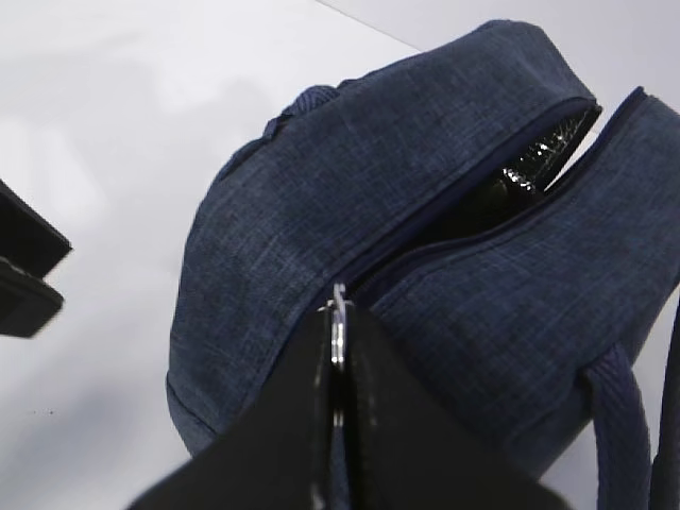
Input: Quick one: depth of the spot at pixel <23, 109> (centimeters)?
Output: 45.4 cm
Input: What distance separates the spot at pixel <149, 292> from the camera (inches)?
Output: 13.8 in
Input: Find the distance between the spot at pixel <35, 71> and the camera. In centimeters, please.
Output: 48.6 cm
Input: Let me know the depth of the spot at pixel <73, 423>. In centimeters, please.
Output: 29.8 cm
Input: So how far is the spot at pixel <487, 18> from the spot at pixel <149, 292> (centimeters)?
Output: 38.2 cm
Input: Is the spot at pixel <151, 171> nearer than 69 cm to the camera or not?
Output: yep
